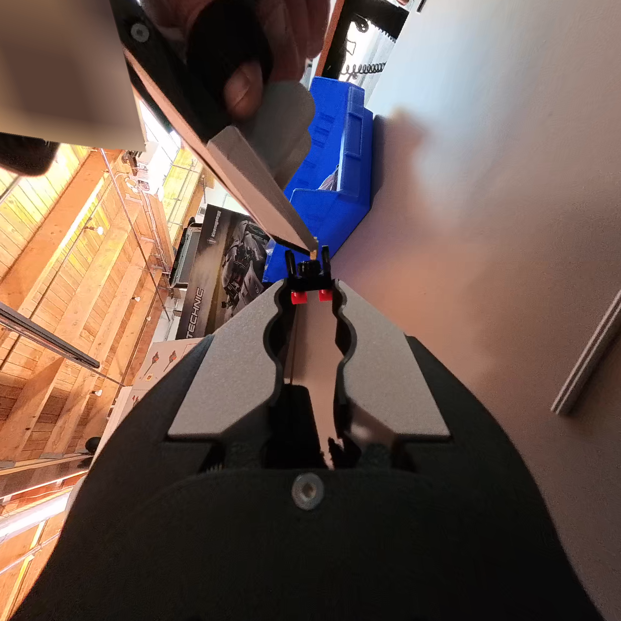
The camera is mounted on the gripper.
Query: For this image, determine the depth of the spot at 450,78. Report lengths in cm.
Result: about 23.2 centimetres
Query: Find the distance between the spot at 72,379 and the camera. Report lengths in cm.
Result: about 456.8 centimetres
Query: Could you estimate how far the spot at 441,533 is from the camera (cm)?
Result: about 4.4 centimetres
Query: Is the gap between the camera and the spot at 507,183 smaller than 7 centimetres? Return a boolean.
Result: false
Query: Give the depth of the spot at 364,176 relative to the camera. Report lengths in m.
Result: about 0.341 metres
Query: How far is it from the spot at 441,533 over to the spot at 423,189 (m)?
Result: about 0.255 metres
